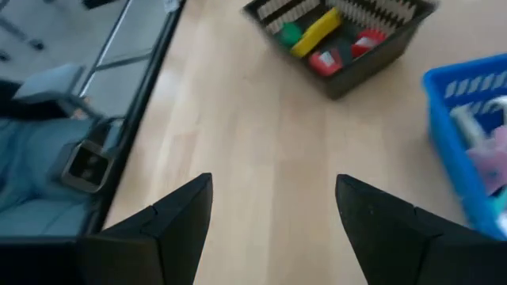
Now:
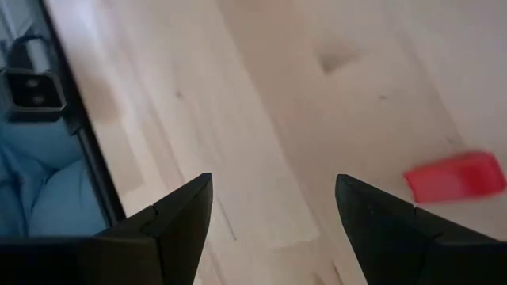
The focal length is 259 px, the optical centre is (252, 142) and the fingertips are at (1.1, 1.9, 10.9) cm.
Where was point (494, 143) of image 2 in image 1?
out of view
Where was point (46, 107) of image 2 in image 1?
[87, 182]
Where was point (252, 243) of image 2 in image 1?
out of view
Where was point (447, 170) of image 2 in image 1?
out of view
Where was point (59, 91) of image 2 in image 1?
[106, 172]
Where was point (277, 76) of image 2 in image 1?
out of view
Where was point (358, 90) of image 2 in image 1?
out of view
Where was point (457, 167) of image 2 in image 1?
out of view
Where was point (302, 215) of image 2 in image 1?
out of view
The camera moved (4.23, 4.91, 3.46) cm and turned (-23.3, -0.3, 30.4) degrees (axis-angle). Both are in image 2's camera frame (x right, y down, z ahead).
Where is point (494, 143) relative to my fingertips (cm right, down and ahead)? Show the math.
Match in image 1: out of view, so can't triangulate
Depth: about 12.4 cm
Right of the camera: about 11.8 cm
Down from the camera: about 0.1 cm
Offset = (right, down, depth) - fingertips = (11.8, 0.1, 12.4) - (1.1, 1.9, 10.9) = (10.7, -1.8, 1.5) cm
Would the fingertips close on that exact spot? no
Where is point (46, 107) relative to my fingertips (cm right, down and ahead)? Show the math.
Match in image 1: (87, 182)
Lens distortion: small
With the camera's turn undone = (87, 182) rotated by (23.3, 0.3, -30.4) degrees = (110, 156)
Shift in x = 110 - 46 = 64 px
Pixels from centre = 110 - 252 = -142 px
Depth = (focal length * move right - pixels from centre * move ahead) / shift = (259 * 4.23 - (-142) * 3.46) / 64 = (1095.57 - (-491.32)) / 64 = 1586.89 / 64 = 24.8 cm
Right of the camera: about -20.0 cm
Down from the camera: about -3.4 cm
Offset = (right, down, depth) - fingertips = (-20.0, -3.4, 24.8) - (1.1, 1.9, 10.9) = (-21.1, -5.3, 13.9) cm
Would the fingertips close on that exact spot? no
